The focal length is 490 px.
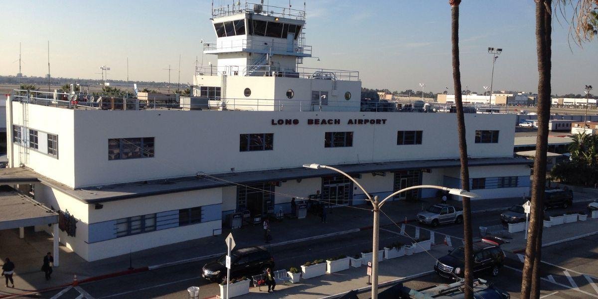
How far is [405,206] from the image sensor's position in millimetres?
38062

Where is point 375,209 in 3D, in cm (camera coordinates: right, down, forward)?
(235, 183, 1495)

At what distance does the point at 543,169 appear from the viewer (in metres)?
14.0

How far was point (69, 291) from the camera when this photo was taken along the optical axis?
65.8ft

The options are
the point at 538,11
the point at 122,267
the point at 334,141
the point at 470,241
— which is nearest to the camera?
the point at 538,11

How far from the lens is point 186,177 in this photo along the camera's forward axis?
2886 cm

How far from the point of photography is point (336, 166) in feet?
116

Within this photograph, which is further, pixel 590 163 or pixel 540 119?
pixel 590 163

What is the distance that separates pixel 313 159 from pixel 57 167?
53.7 feet

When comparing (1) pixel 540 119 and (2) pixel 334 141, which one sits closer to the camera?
(1) pixel 540 119

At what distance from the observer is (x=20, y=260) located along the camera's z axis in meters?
23.6

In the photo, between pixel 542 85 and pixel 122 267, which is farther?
pixel 122 267

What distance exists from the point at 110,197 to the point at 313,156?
1505 centimetres

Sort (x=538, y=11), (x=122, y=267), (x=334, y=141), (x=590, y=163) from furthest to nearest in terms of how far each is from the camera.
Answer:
1. (x=590, y=163)
2. (x=334, y=141)
3. (x=122, y=267)
4. (x=538, y=11)

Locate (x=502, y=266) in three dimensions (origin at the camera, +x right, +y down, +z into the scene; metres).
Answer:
(10.03, 5.80, 24.02)

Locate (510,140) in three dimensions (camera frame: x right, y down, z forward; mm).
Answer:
(19446, -849, 44812)

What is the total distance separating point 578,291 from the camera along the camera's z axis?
2194 centimetres

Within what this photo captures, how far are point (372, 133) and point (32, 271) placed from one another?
2410 cm

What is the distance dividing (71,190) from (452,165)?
2761 centimetres

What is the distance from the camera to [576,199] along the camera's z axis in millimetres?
44719

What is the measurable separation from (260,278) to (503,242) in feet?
51.4

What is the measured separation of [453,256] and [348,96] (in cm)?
1822

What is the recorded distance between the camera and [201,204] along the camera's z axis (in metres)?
27.7
